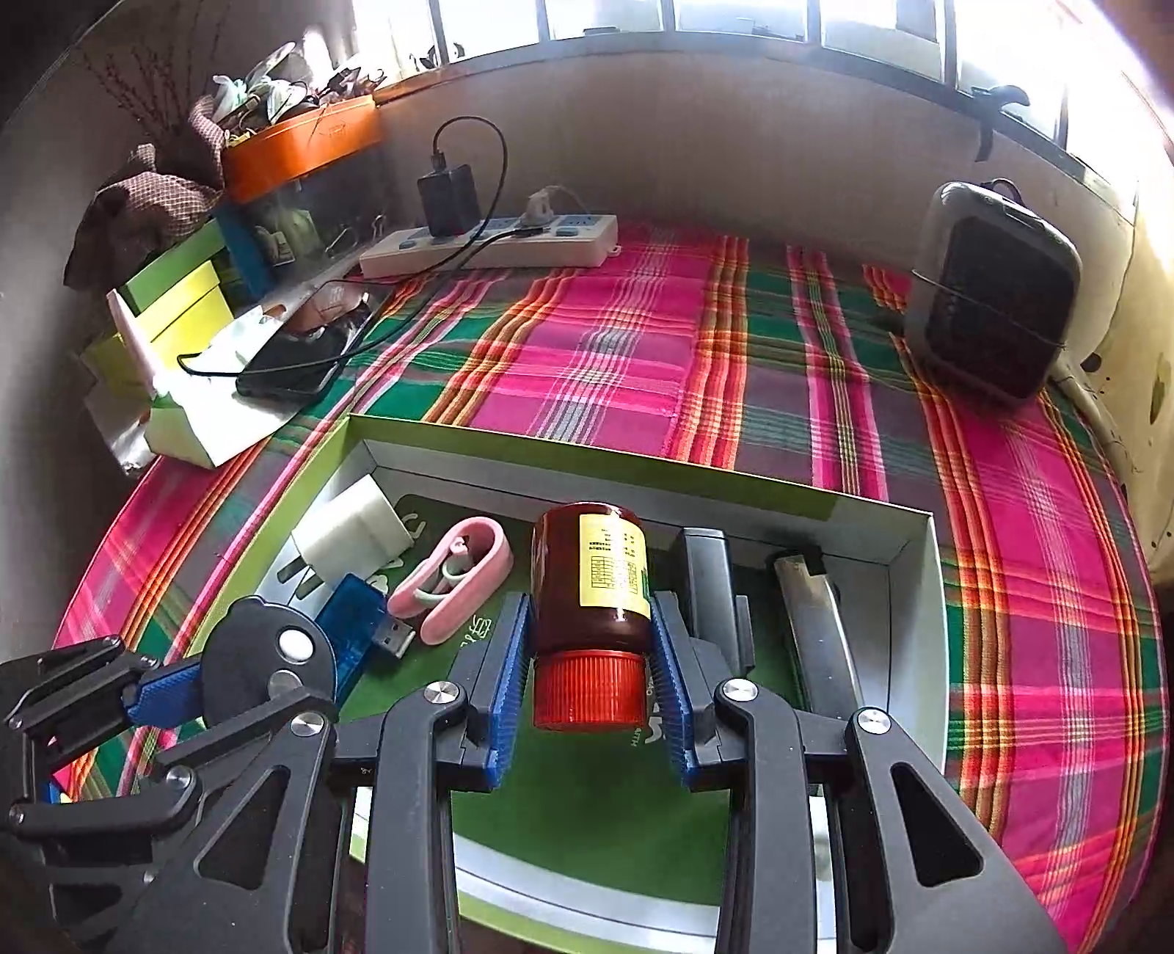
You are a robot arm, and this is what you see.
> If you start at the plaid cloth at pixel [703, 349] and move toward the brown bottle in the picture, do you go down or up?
down
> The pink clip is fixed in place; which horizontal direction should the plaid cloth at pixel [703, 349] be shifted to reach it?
left
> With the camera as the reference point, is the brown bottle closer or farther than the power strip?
closer
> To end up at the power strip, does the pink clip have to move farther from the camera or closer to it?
farther
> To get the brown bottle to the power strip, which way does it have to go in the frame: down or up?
up
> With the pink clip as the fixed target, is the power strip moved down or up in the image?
down
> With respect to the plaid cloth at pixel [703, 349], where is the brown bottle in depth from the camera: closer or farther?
closer
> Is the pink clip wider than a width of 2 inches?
nope
